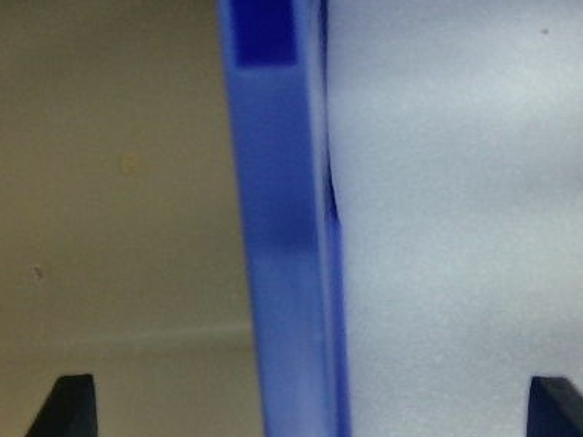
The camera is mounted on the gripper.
(1) how far the spot at column 34, row 183 from the spot at column 125, row 20
[inches]
Solution: 2.8 inches
(2) Tell me if the spot at column 84, row 133 is nearer to the camera than 7.2 inches.
Solution: Nope.
(3) Tell me the distance from the viewpoint to the spot at column 210, row 195. [inches]
Solution: Roughly 9.8 inches from the viewpoint.
(4) how far the spot at column 210, row 195 from the spot at column 428, row 203
[inches]
Solution: 3.0 inches or so.
(5) How far is it from the spot at column 84, row 133 over to the spot at column 419, row 416 (inches)?
Solution: Best guess: 6.3 inches.
(6) Depth estimate for the spot at column 17, row 207, please. [inches]
Solution: That's 10.0 inches.
(7) For this image, determine the depth of the spot at column 428, row 203. [inches]
Solution: It's roughly 9.5 inches from the lens.
